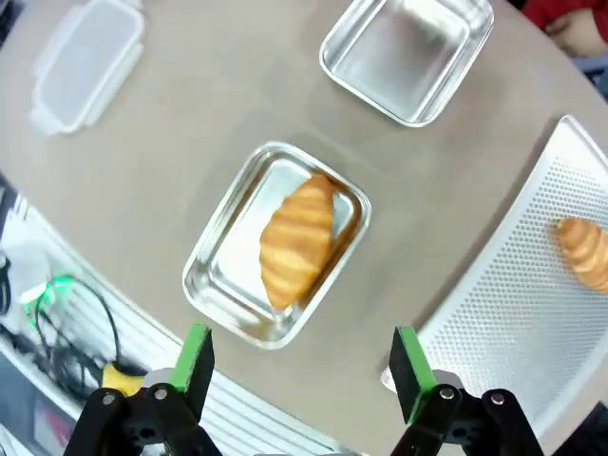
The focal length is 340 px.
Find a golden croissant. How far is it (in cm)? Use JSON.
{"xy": [296, 237], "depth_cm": 32.4}
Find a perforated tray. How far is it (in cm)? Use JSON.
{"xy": [520, 328], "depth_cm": 36.9}
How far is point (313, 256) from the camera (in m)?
0.33
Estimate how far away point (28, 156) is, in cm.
38.1
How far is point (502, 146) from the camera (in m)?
0.34
